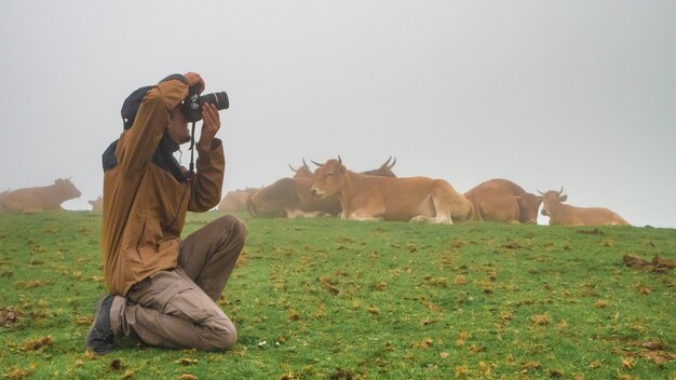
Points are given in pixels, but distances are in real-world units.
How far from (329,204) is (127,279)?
13.1 metres

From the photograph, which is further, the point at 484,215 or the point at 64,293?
the point at 484,215

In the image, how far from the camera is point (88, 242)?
34.7ft

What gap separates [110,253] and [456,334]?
2.51 metres

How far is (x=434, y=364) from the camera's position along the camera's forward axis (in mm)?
4492

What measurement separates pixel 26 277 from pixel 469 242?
6.17 metres

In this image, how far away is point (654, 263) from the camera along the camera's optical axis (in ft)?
26.0

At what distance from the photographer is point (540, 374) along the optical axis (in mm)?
4285

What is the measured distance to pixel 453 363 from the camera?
14.7 feet

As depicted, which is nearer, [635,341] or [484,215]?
[635,341]

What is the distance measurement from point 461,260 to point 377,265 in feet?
3.47

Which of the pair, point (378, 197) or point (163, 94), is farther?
point (378, 197)

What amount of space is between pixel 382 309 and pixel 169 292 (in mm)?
2019

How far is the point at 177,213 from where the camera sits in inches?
205

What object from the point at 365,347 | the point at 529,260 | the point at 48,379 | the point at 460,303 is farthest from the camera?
the point at 529,260

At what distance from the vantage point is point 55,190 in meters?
25.9

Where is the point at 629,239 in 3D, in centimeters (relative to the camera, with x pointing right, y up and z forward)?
(446, -75, 1105)

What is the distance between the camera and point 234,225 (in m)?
5.40

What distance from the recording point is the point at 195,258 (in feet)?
17.4

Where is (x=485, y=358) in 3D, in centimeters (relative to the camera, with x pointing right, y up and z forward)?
(94, -108, 459)

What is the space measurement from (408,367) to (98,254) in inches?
243

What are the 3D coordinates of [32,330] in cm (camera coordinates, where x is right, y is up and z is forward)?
(-231, -107, 547)

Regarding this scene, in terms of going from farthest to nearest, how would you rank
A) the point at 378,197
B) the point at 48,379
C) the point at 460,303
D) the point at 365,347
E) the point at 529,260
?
the point at 378,197, the point at 529,260, the point at 460,303, the point at 365,347, the point at 48,379
